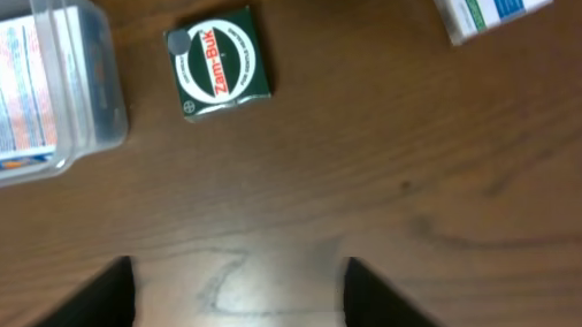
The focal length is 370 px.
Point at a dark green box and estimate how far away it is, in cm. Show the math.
Position in the image: (214, 45)
Endpoints: (204, 21), (229, 106)
Apparent size = sqrt((229 - 204)^2 + (106 - 21)^2) = 89 px
Physical size ≈ 6.0 cm
Distance from the camera = focal length * physical size / apparent size = 370 * 6.0 / 89 = 24.9 cm
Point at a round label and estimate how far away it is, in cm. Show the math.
Position in the image: (214, 69)
Endpoints: (198, 100), (234, 24)
Apparent size = sqrt((234 - 198)^2 + (100 - 24)^2) = 84 px
Physical size ≈ 5.6 cm
Distance from the camera = focal length * physical size / apparent size = 370 * 5.6 / 84 = 24.7 cm
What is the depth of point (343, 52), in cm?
26.6
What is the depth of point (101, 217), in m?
0.31
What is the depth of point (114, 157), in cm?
30.0
